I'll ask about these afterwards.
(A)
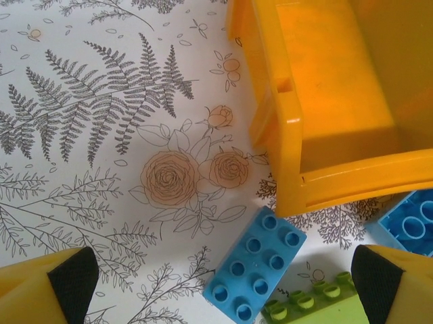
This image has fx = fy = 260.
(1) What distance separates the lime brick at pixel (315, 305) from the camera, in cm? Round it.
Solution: Around 14 cm
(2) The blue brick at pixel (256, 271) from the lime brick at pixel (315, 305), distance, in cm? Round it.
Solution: Around 4 cm
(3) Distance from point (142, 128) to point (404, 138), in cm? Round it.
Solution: Around 19 cm
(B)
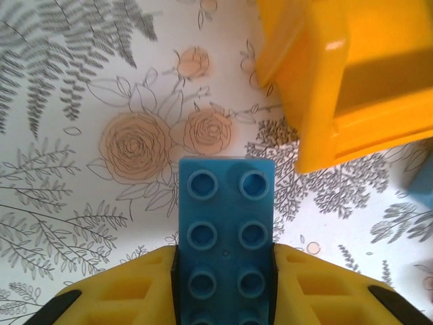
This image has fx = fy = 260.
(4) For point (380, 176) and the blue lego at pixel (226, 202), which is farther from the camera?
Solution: Point (380, 176)
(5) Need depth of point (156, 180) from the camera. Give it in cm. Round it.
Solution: Around 15 cm
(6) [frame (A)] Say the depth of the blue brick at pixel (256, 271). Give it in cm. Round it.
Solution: Around 15 cm
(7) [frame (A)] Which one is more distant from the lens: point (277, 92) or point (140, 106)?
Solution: Point (140, 106)
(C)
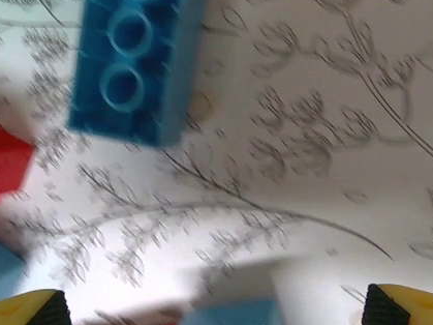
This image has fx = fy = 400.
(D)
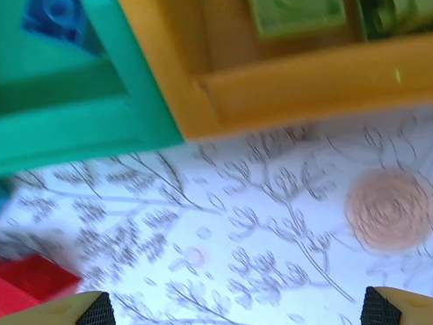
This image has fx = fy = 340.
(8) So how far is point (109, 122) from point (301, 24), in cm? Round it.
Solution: Around 8 cm
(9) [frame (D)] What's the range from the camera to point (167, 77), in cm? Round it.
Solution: Around 11 cm
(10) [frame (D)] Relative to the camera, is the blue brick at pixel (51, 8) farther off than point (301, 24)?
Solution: Yes
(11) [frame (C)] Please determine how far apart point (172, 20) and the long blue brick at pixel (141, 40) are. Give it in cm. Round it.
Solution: Around 1 cm
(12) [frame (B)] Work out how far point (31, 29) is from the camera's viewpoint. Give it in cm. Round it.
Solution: Around 15 cm
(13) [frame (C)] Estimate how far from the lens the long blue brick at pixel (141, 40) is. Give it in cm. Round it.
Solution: Around 12 cm
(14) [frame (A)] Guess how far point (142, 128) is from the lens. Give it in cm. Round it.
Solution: Around 19 cm
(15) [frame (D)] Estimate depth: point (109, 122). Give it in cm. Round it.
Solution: Around 14 cm
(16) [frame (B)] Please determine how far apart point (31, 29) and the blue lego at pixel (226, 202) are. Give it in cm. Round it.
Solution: Around 15 cm
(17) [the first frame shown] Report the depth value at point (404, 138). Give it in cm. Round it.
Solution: Around 19 cm
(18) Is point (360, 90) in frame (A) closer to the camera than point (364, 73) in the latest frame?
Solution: No
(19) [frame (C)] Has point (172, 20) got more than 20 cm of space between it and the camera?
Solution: No
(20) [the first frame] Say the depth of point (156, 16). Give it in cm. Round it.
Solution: Around 21 cm
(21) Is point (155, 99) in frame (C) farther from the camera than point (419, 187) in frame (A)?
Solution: No
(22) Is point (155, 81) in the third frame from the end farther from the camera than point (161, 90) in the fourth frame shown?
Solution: Yes
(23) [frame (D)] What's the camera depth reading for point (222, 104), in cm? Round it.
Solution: Around 13 cm
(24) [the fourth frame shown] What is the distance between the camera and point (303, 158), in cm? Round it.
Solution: Around 16 cm
